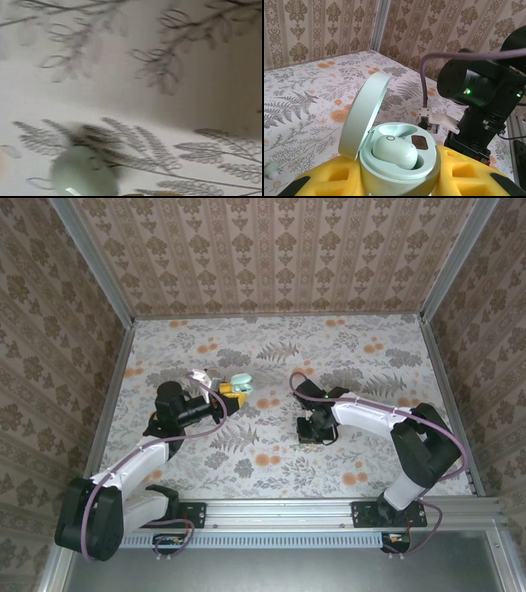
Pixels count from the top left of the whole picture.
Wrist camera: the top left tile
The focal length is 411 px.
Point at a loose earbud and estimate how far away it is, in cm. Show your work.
Position in the image: (83, 177)
Edges: (57, 192), (107, 163)
Size in the image = √((107 - 57)² + (192 - 163)²) = 58 px
True size ≈ 1.6 cm
Depth = focal length × true size / size in the image = 411 × 1.6 / 58 = 11.3 cm
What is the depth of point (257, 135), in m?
0.106
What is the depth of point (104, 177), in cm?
11.8
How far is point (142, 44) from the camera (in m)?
0.102
